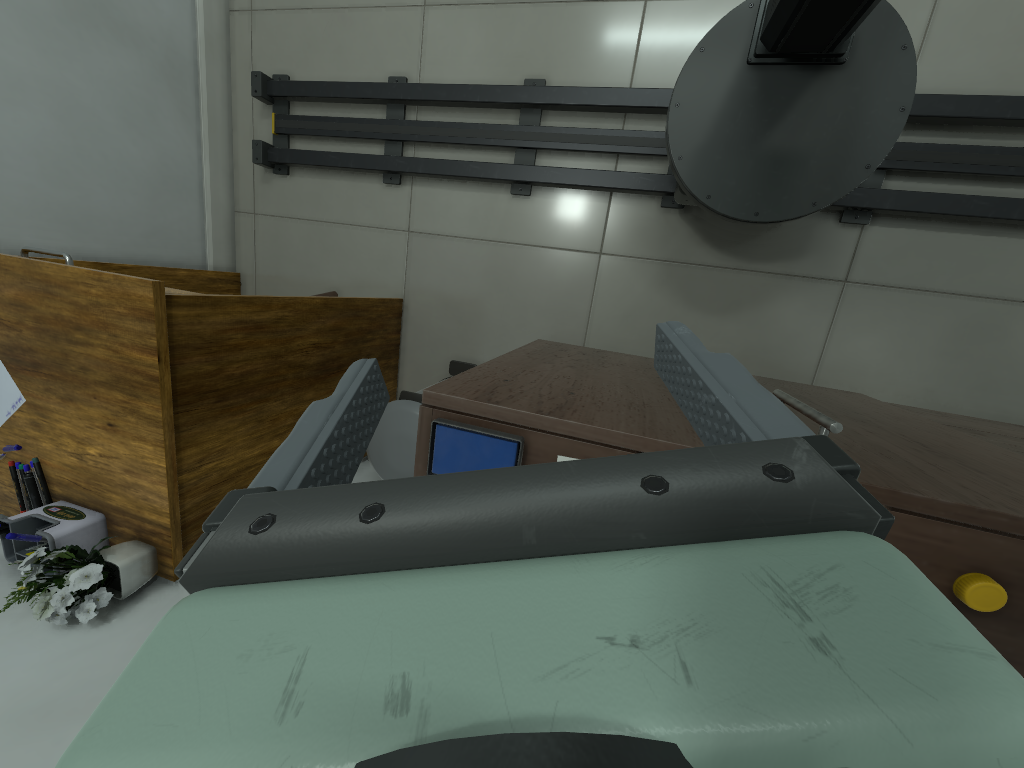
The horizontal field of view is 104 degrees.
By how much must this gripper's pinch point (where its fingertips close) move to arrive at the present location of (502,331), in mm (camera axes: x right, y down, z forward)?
(-31, -155, 1084)

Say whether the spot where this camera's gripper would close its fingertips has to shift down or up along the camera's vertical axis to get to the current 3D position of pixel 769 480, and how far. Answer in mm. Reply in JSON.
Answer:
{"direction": "down", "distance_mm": 25}

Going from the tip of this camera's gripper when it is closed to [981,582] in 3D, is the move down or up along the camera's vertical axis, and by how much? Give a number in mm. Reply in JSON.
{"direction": "down", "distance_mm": 185}

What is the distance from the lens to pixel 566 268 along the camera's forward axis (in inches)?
45.69

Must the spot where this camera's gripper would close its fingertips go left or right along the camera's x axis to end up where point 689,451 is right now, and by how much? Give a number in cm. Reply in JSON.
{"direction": "right", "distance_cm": 3.1}

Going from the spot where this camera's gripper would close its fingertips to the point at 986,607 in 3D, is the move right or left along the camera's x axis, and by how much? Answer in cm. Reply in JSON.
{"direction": "right", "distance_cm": 42.2}

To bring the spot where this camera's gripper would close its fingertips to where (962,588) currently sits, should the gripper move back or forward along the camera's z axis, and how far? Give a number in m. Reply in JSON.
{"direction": "forward", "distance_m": 0.199}

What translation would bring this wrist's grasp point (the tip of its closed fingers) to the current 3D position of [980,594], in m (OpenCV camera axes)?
(0.415, 0.196, 0.193)

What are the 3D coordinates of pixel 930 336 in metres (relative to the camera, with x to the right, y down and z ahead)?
(1.012, -0.115, 0.968)

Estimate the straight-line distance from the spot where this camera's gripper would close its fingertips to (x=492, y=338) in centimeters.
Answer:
110.7

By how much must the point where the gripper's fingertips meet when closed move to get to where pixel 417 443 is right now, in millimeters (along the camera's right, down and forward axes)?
(-119, 82, 332)

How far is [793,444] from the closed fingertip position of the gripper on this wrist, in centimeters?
10.5

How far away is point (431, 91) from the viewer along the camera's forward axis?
1125 millimetres

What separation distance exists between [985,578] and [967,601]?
0.085 feet

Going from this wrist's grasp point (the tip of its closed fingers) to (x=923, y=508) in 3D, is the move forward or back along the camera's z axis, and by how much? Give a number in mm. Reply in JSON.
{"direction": "forward", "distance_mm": 205}

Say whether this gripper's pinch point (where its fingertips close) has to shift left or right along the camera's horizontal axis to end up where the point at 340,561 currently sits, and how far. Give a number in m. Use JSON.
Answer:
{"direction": "left", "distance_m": 0.029}

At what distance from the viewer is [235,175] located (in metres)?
1.392

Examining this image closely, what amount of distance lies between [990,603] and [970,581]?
2.2cm

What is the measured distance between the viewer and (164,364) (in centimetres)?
63.6

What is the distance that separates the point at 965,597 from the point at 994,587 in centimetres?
2.3
